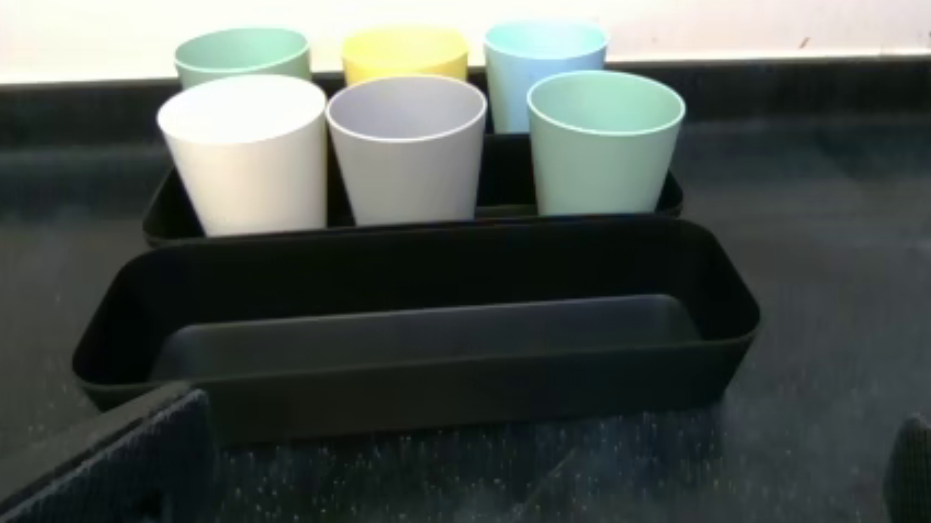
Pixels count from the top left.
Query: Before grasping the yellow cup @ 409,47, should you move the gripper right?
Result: no
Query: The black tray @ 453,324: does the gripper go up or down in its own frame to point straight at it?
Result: down
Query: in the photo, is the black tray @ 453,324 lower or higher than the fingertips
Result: higher
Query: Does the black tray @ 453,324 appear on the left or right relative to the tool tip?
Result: left
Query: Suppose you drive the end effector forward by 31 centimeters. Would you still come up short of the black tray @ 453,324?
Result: no
